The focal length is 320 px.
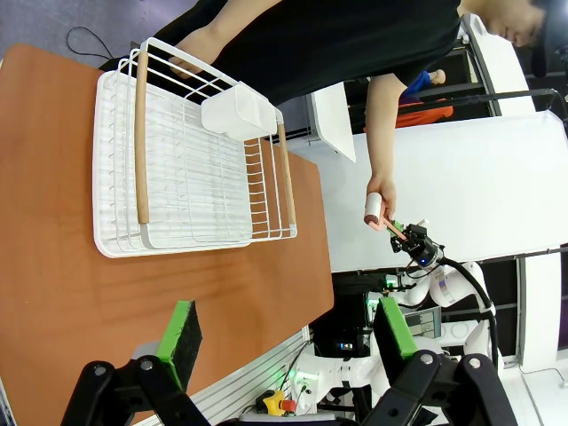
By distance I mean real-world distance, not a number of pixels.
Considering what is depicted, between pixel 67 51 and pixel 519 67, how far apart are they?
13.533ft

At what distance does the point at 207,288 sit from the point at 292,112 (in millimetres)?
2636

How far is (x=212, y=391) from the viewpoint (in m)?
0.69

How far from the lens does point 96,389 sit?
8.0 cm

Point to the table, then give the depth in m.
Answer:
(53, 265), 0.343 m

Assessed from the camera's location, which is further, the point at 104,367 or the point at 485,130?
the point at 485,130

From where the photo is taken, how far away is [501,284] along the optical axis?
3279mm

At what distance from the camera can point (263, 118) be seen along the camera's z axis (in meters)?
0.65

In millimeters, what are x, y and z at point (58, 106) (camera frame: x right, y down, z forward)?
(-328, -162, 366)

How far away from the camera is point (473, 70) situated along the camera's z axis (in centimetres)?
312.3

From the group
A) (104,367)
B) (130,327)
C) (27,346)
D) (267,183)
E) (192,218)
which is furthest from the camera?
(267,183)

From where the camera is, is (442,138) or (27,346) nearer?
(27,346)

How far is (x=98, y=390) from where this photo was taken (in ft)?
0.26

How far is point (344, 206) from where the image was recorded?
78.36 inches

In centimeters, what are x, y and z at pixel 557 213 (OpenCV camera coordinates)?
(165.4, -2.6, 143.6)

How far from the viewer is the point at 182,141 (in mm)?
610

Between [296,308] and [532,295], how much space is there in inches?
139.41

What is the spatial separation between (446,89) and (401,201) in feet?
6.91
